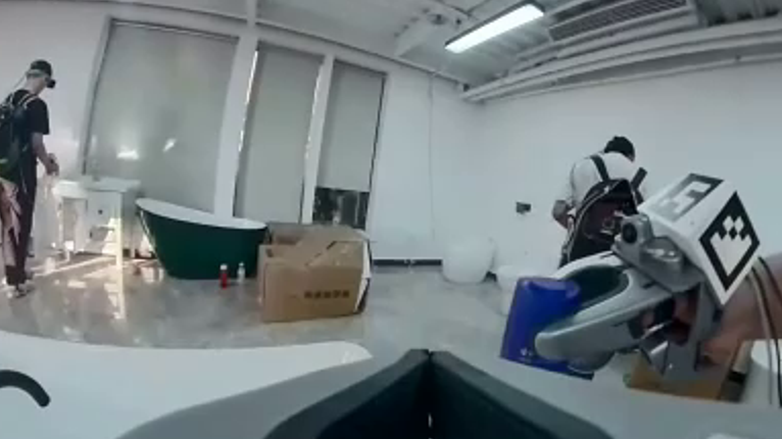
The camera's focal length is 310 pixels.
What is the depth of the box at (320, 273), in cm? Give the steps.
Physical span: about 84.1 cm
Edge pixels: (260, 273), (370, 273)
Span in pixels = 370 - 260 = 110 px
Depth = focal length * physical span / span in pixels = 310 * 84.1 / 110 = 237.0 cm
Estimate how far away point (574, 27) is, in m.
2.397
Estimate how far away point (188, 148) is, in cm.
294.9
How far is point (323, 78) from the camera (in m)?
3.595
